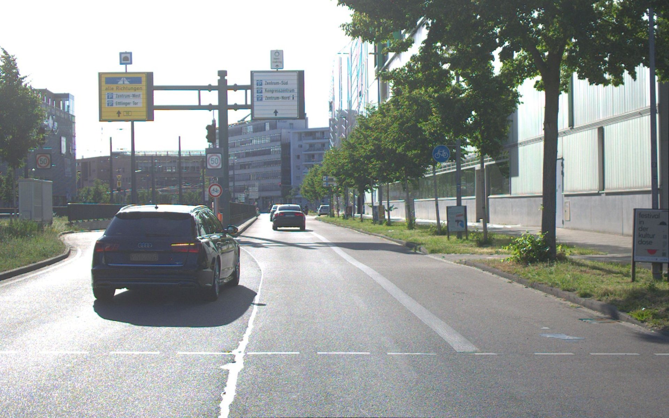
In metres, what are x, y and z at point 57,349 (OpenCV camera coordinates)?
(-2.87, 1.51, 12.48)

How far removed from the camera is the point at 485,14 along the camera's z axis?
21.6m

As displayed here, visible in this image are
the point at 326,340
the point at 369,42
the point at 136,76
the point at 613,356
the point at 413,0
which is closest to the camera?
the point at 613,356

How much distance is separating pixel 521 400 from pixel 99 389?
3.49m

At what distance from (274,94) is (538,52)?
3208cm

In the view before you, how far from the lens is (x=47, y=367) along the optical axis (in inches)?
442

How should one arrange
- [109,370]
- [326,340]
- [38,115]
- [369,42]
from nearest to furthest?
[109,370] < [326,340] < [369,42] < [38,115]

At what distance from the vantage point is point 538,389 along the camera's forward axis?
10.2 metres

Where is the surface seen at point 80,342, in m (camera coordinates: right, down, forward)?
(-2.77, 1.51, 13.10)

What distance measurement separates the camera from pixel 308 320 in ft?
51.5

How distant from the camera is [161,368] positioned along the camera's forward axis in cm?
1137

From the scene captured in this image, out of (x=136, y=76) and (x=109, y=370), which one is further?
(x=136, y=76)

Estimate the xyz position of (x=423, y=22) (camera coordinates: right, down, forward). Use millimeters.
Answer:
(2033, -4028, 26569)

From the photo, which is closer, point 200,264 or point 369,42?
point 200,264

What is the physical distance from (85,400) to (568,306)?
33.6ft

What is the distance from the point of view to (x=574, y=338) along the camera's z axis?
45.5 feet

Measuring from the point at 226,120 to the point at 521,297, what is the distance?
32.6 meters

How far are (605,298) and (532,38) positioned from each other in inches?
244

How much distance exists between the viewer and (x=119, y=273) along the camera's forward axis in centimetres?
1644

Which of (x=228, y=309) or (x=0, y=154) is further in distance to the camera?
(x=0, y=154)

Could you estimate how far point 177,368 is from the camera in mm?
11196

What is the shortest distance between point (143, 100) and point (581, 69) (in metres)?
36.4

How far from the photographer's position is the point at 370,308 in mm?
17578
